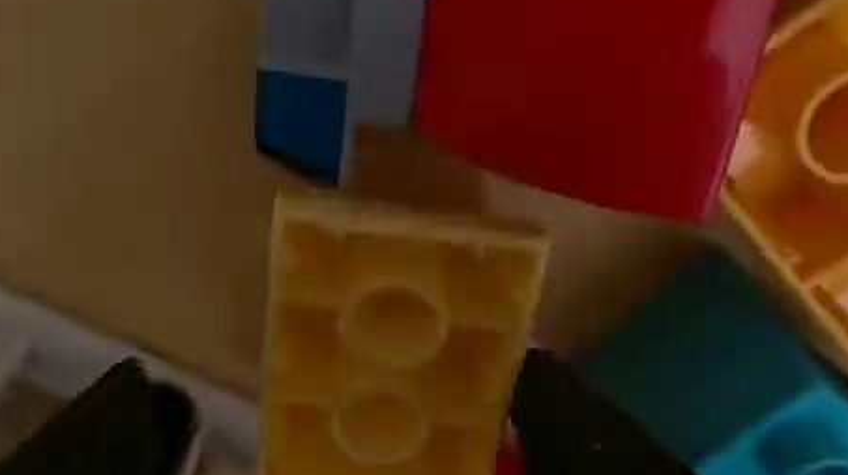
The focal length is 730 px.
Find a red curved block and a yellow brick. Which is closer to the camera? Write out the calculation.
Red curved block: at (598, 19), depth ≈ 7.3 cm
Yellow brick: at (401, 376), depth ≈ 9.3 cm
Comparison: 7.3 < 9.3
Closer to the camera: red curved block
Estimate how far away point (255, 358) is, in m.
0.121
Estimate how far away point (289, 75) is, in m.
0.090
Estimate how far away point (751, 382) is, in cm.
8.9
